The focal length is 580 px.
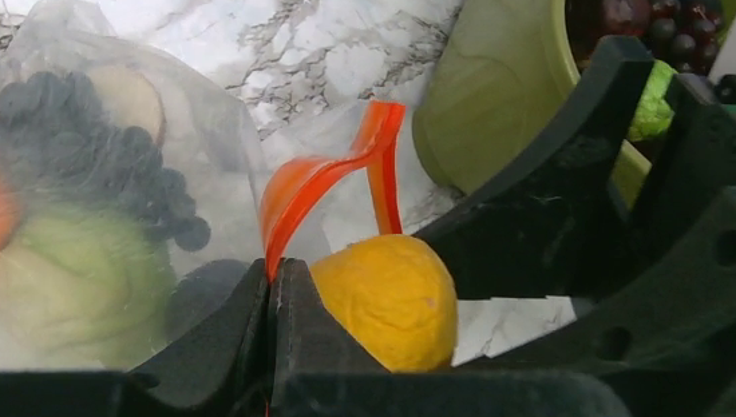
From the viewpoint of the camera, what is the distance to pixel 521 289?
0.23m

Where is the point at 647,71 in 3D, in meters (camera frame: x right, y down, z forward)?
(0.082, -0.041, 0.180)

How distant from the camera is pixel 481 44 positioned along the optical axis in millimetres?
435

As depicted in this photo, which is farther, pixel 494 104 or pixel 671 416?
pixel 494 104

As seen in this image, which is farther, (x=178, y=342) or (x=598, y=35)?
(x=598, y=35)

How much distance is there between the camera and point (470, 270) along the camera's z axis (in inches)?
8.60

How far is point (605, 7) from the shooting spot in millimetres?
506

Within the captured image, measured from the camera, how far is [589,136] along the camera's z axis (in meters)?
0.19

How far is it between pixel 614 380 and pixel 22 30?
35.4cm

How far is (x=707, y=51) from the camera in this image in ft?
1.81

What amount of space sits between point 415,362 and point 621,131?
0.319 feet

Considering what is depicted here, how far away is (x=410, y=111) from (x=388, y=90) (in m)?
0.03

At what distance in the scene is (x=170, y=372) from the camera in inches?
2.93

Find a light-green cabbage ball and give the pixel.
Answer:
(79, 278)

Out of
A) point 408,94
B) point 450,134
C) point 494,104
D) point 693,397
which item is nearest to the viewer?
point 693,397

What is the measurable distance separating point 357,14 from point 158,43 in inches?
7.17

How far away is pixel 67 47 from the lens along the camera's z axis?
1.123 feet

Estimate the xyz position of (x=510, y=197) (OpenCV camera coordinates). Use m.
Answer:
(0.047, -0.004, 0.201)
